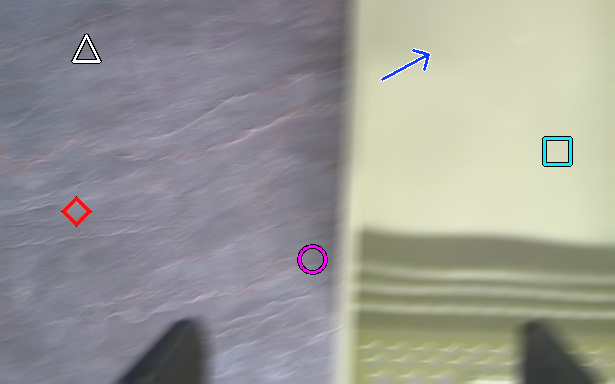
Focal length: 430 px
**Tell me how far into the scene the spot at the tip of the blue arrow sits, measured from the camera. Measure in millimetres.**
roughly 262 millimeters

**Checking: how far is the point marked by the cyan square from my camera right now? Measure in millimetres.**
roughly 263 millimeters

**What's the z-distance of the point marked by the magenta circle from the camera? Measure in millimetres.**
roughly 270 millimeters

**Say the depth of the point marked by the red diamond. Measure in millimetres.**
roughly 271 millimeters

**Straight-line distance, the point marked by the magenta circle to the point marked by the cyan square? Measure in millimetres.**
roughly 169 millimeters

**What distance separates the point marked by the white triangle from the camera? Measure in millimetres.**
roughly 268 millimeters

